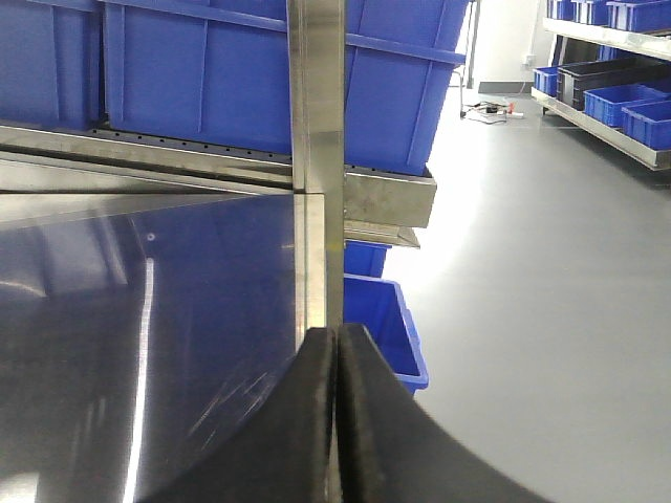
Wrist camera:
### Find out if pixel (276,81) is farther than 1 ft from the camera
yes

### Work out which of pixel (358,343) and pixel (543,346) is closer to the camera.
pixel (358,343)

### Could you check which is nearer to the camera, pixel (622,125) or pixel (165,25)?
pixel (165,25)

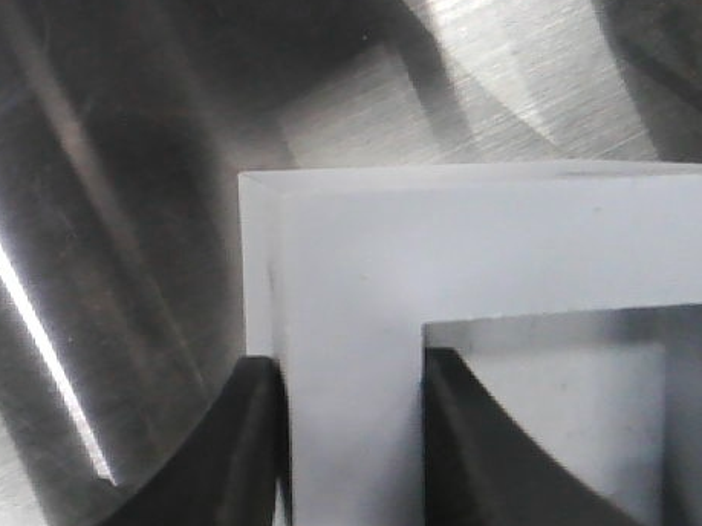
### Find out if pixel (396,246) is farther than 0.21 ft from the camera
yes

### Work out which of pixel (57,384) and pixel (254,26) is closer to the camera.
pixel (254,26)

### Could you check which is nearer to the camera, pixel (685,181) or pixel (675,34)?
pixel (685,181)

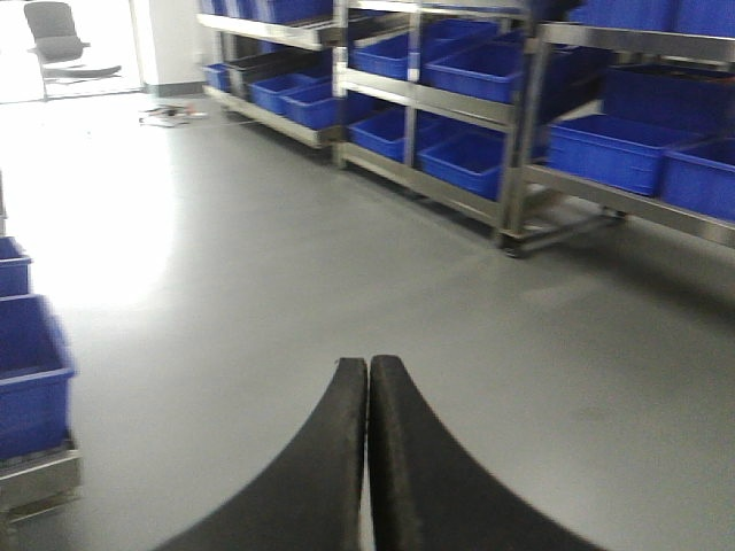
### Find out if pixel (637,299) is farther than 3 ft from the camera
yes

### Work out which of pixel (637,468) and pixel (346,529) is closer to the camera.
pixel (346,529)

### Could you check which is nearer to the camera, pixel (338,78) or pixel (636,276)?
pixel (636,276)

